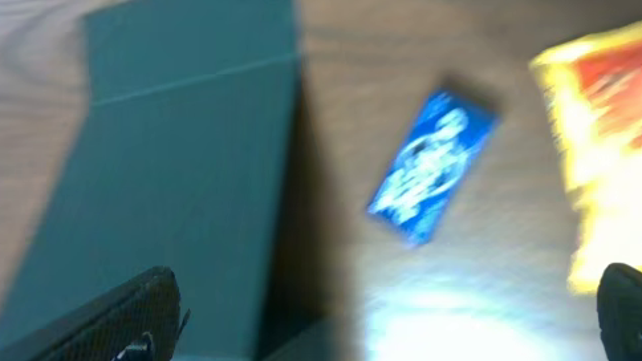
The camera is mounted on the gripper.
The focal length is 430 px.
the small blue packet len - 7.7 centimetres.
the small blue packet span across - 3.6 centimetres.
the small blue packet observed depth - 22.7 centimetres.
